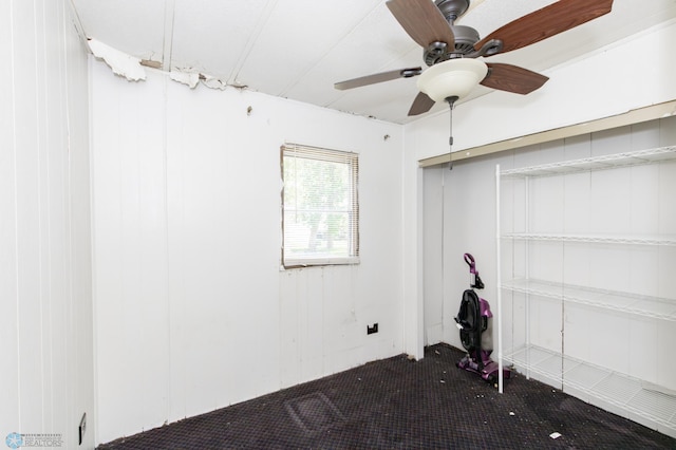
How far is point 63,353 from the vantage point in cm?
126

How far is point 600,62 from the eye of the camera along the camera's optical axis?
1815 mm

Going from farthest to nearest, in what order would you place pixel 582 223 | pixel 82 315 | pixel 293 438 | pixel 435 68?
1. pixel 582 223
2. pixel 293 438
3. pixel 82 315
4. pixel 435 68

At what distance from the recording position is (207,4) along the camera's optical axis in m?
1.44

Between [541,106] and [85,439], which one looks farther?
[541,106]

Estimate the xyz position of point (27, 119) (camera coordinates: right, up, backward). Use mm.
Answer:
(-964, 327, -958)

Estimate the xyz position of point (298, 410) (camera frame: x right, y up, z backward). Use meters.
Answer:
(-0.28, -1.33, -2.21)

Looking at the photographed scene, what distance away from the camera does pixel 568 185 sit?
2.38 metres

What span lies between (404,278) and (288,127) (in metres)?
1.82

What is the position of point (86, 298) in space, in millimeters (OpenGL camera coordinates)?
(-1360, -396, -1663)

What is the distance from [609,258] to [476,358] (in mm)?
1284

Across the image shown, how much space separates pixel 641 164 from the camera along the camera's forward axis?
6.63 ft

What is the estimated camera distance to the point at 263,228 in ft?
7.80

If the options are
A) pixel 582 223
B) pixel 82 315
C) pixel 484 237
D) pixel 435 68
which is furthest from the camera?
pixel 484 237

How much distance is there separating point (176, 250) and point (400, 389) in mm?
1999

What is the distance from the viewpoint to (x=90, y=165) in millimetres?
1791

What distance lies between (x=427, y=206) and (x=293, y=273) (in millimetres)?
1631

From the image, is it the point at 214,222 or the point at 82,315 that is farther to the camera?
the point at 214,222

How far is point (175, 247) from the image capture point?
206 centimetres

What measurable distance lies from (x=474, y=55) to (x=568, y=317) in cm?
218

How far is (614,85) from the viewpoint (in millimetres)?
1760

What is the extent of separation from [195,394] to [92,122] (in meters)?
1.86

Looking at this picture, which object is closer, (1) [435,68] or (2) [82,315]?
(1) [435,68]
